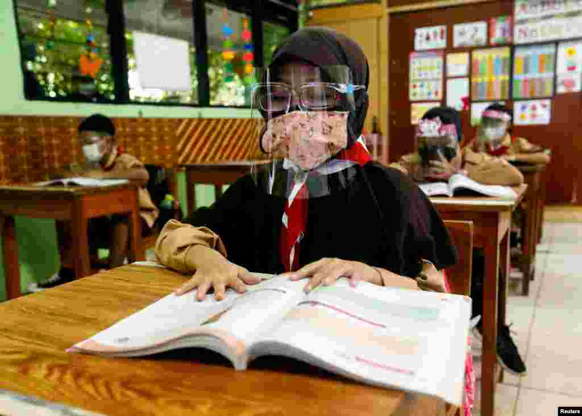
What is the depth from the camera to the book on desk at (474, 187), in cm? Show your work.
Edge pixels: (418, 185), (513, 188)
Actual span across the line of sight ~ 34.9 cm
Apparent span = sqrt((513 - 418)**2 + (188 - 185)**2) = 95 px
Focal length ~ 490 px
Depth = focal length * actual span / apparent span = 490 * 34.9 / 95 = 180.0 cm
